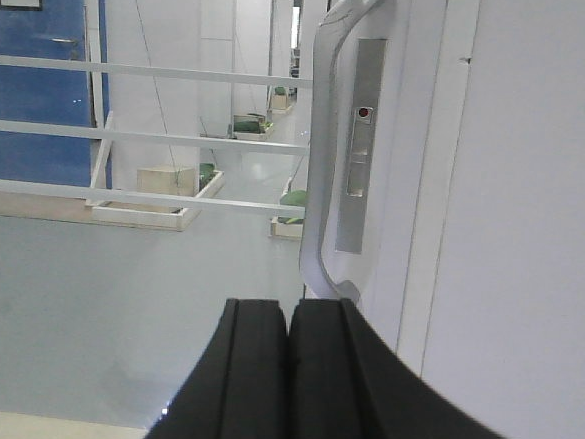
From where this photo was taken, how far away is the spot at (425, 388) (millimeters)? The spot at (425, 388) sits about 85 millimeters away.
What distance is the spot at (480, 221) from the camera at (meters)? It's roughly 0.509 meters from the lens.
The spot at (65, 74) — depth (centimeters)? Depth: 54.4 centimeters.
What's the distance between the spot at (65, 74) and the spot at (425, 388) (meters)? I get 0.566 meters.
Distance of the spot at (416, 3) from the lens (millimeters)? It's 444 millimeters away.
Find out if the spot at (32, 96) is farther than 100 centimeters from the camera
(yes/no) no
